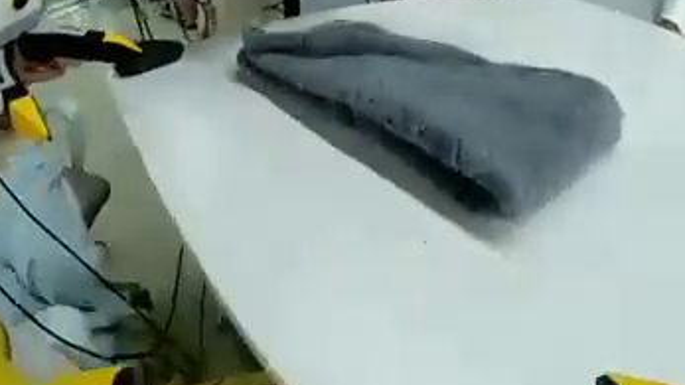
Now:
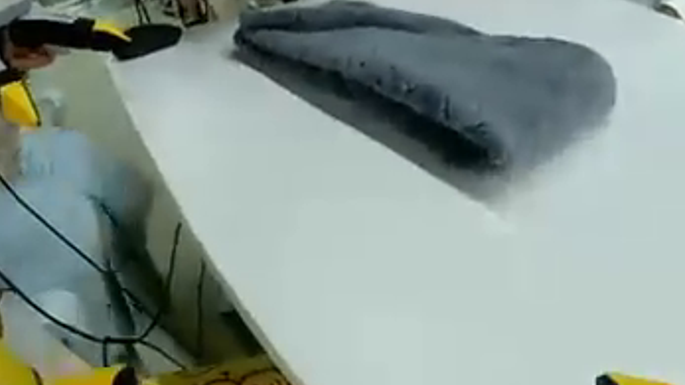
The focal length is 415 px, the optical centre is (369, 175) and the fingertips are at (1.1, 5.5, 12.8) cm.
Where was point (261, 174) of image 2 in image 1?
[268, 209]
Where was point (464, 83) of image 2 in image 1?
[472, 121]
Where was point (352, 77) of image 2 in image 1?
[362, 114]
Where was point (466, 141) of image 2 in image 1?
[477, 186]
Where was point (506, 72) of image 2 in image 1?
[514, 111]
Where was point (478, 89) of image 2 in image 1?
[486, 129]
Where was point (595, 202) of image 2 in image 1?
[600, 244]
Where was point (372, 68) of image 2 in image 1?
[382, 106]
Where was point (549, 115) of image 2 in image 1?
[557, 156]
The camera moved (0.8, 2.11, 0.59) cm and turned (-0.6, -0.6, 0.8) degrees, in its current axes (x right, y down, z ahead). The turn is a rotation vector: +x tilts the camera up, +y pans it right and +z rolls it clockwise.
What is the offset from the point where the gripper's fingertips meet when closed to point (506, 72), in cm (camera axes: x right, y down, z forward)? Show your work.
Match in image 1: (514, 111)
Lens distortion: too large to triangulate
Estimated depth ~ 29.5 cm
Right of the camera ~ 10.4 cm
Down from the camera ~ -7.8 cm
Offset = (right, down, depth) - fingertips = (10.4, -7.8, 29.5) - (1.1, 5.5, 12.8) = (9.3, -13.3, 16.7) cm
Between the fingers? no
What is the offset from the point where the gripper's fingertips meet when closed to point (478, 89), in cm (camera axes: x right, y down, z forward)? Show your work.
Match in image 1: (486, 129)
Lens distortion: small
Without the rotation = (486, 129) rotated by (0.6, 0.6, -0.8) degrees = (490, 123)
Parallax in y = 123 - 89 = 34 px
Pixels from centre = 123 - 175 = -52 px
Depth = (focal length * move down - pixels from centre * move ahead) / parallax = (415 * 2.11 - (-52) * 0.59) / 34 = (875.65 - (-30.68)) / 34 = 906.33 / 34 = 26.7 cm
Right of the camera ~ 7.3 cm
Down from the camera ~ -5.7 cm
Offset = (right, down, depth) - fingertips = (7.3, -5.7, 26.7) - (1.1, 5.5, 12.8) = (6.2, -11.2, 13.9) cm
Between the fingers? no
